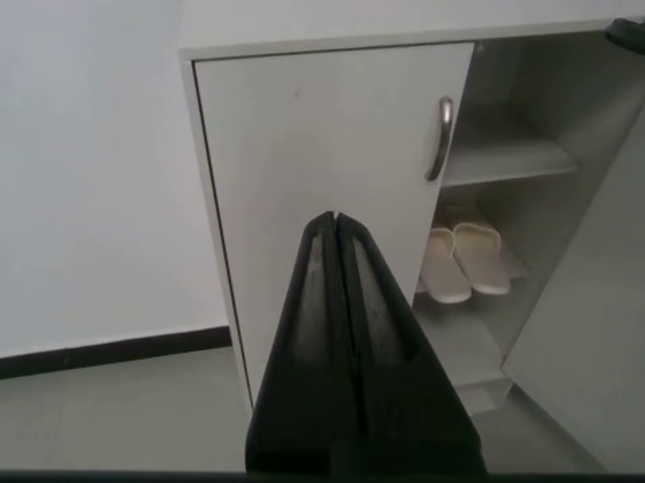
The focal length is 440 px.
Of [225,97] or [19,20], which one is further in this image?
[19,20]

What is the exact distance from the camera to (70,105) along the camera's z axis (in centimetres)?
62.6

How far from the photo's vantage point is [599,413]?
2.395ft

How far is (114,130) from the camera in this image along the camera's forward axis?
663 mm

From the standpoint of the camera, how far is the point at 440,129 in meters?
0.45

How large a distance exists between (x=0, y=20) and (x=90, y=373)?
74.8 centimetres

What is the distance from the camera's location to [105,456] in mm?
861

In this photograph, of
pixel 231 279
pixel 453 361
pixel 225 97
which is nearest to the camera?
pixel 225 97

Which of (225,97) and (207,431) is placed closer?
(225,97)

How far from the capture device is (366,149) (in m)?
0.44

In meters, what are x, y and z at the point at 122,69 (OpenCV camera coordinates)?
(-0.283, -0.245, 0.611)

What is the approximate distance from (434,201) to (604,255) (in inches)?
11.49

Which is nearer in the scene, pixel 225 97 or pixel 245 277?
pixel 225 97

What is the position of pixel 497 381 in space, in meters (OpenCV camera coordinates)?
(0.359, 0.289, 0.917)

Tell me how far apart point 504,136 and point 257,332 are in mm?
479

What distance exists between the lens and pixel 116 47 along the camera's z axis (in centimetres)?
59.2

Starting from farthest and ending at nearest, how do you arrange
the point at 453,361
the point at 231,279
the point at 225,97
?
the point at 453,361 → the point at 231,279 → the point at 225,97

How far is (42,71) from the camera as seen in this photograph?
59.0 centimetres

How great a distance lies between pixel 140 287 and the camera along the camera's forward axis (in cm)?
88.3

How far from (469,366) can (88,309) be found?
78.9 cm

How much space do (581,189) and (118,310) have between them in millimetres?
871

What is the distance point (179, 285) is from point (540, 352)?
69.5 centimetres

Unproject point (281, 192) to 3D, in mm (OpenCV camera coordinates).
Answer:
(-42, -50, 449)
